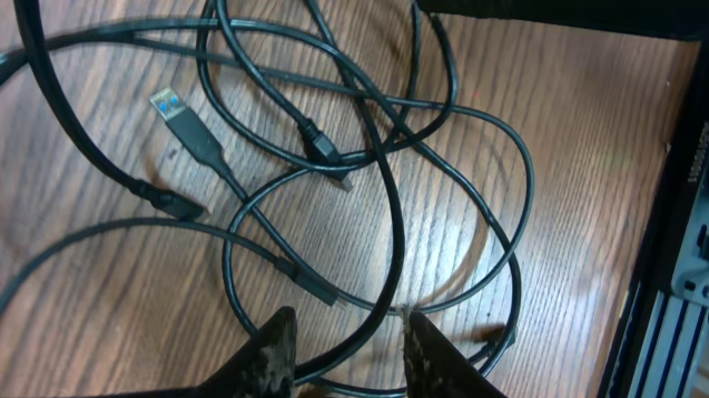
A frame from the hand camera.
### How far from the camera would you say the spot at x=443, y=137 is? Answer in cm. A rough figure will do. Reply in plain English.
Relative to the camera, the spot at x=443, y=137 sits at a depth of 22 cm.

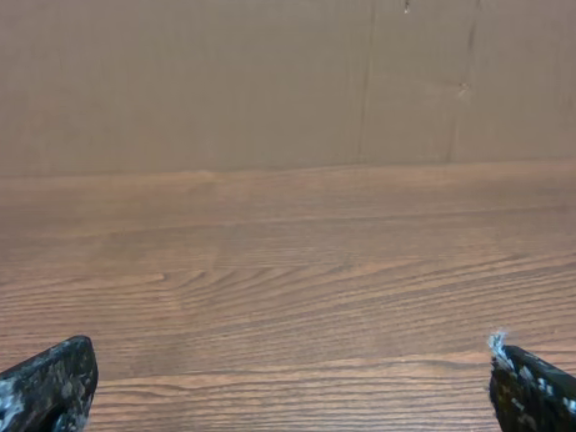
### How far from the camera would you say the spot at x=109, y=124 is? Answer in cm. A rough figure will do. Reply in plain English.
Relative to the camera, the spot at x=109, y=124 sits at a depth of 58 cm.

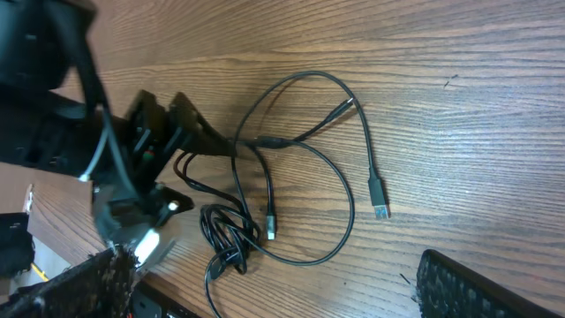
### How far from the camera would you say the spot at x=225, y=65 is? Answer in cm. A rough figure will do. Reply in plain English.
Relative to the camera, the spot at x=225, y=65 sits at a depth of 41 cm.

